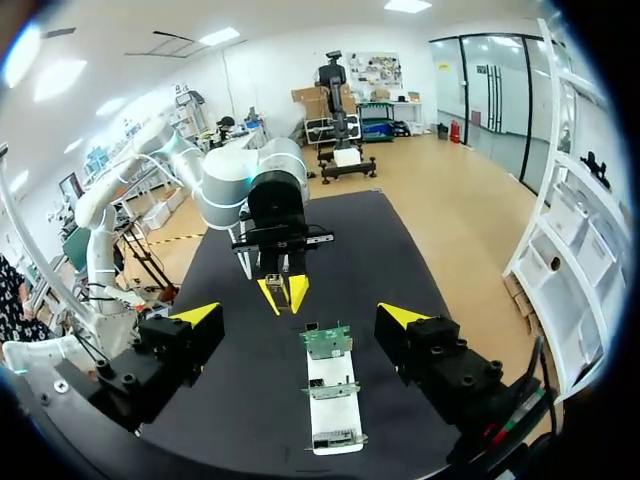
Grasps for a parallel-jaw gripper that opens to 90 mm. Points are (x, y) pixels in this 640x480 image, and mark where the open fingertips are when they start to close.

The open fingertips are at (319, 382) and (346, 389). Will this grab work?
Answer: No

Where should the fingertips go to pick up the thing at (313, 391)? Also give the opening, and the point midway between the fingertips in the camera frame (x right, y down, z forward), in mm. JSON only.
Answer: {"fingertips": [[331, 373], [333, 398]], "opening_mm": 35, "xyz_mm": [32, 185, 204]}

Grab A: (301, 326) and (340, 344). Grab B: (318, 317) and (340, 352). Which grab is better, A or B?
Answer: B

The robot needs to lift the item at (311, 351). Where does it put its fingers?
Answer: [[294, 338], [357, 334]]

